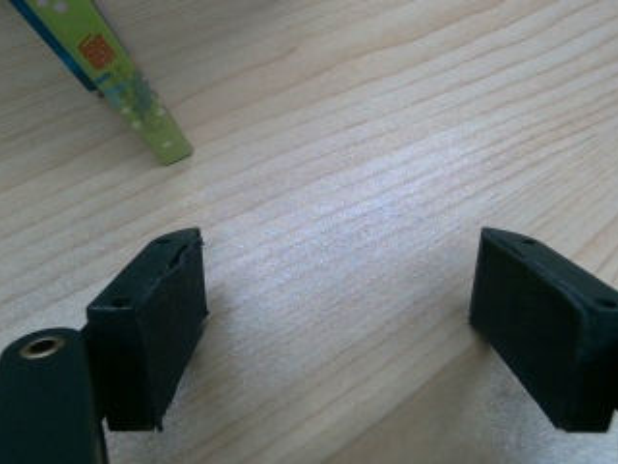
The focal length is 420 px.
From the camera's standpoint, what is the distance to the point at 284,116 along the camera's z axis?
137mm

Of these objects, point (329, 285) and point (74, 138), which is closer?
point (329, 285)

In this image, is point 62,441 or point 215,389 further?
point 215,389

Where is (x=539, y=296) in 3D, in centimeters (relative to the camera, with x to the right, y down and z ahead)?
(3.9, 1.1, 7.1)

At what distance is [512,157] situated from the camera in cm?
12.9

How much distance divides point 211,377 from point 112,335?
4.1 cm

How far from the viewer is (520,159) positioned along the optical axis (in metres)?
0.129

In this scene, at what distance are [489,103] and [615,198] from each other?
0.047m

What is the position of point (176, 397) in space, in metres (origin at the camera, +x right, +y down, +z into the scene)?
(-0.030, 0.038, 0.094)

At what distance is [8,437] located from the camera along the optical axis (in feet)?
0.145

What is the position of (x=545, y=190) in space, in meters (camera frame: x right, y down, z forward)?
(0.069, -0.012, 0.123)

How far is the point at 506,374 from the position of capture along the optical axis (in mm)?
98

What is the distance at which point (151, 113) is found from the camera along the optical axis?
4.17 inches

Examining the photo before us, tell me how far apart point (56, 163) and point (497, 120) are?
0.139 m

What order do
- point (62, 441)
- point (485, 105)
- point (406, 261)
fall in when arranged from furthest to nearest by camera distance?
point (485, 105) → point (406, 261) → point (62, 441)

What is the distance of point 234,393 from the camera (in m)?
0.095

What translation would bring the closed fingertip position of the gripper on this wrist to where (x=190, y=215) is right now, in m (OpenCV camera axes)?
(-0.040, -0.012, 0.004)

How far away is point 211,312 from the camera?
104 millimetres

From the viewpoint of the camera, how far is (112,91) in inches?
3.76

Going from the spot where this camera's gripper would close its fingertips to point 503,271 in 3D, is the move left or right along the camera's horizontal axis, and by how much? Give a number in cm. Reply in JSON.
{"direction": "right", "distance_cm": 3.0}

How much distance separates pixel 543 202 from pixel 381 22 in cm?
9.1

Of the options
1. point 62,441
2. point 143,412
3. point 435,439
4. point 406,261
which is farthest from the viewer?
point 406,261

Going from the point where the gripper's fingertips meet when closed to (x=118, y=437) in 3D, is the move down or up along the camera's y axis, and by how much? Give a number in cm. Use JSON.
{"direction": "down", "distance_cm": 3.6}

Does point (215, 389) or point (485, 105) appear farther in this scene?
point (485, 105)

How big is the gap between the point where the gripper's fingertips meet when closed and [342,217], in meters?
0.013

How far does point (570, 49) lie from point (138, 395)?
0.582 ft
